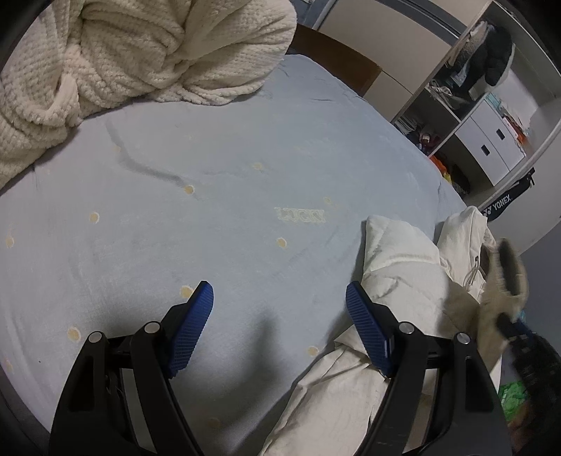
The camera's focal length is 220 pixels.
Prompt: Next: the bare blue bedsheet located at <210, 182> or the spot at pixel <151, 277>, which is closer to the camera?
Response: The nearer one is the spot at pixel <151, 277>.

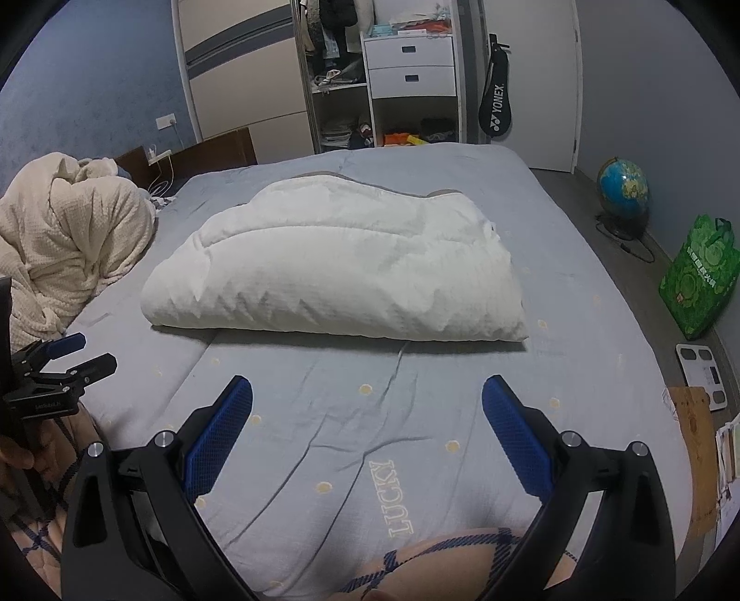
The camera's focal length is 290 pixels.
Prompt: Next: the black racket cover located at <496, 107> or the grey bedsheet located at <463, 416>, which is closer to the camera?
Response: The nearer one is the grey bedsheet.

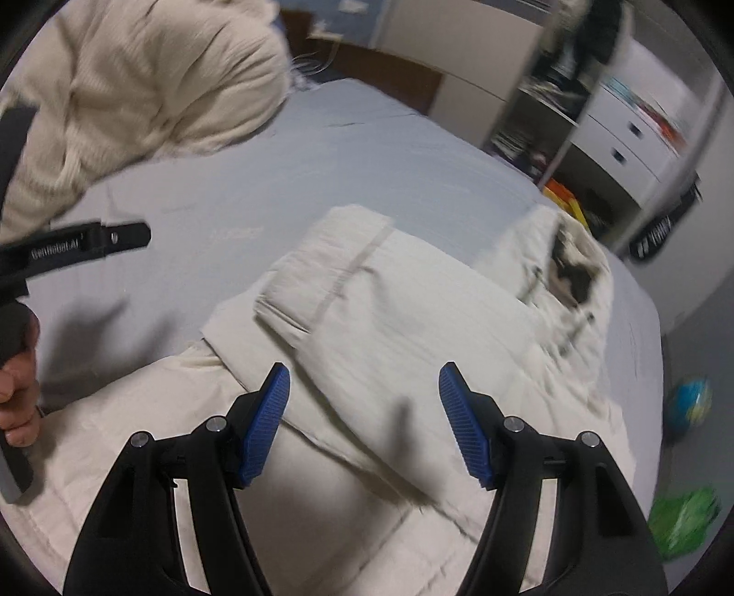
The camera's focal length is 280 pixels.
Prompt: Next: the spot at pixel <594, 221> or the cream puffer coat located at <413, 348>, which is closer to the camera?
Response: The nearer one is the cream puffer coat located at <413, 348>.

